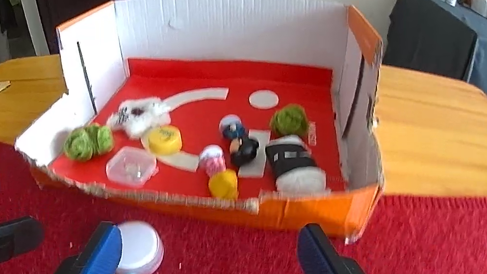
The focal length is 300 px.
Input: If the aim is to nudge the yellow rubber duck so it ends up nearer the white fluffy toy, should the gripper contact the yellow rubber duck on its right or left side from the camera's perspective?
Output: right
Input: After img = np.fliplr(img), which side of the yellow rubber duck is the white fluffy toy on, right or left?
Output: right
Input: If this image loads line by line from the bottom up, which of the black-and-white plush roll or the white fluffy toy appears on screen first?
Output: the black-and-white plush roll
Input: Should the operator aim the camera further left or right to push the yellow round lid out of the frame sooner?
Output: right
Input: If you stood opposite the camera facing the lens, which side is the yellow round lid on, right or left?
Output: right
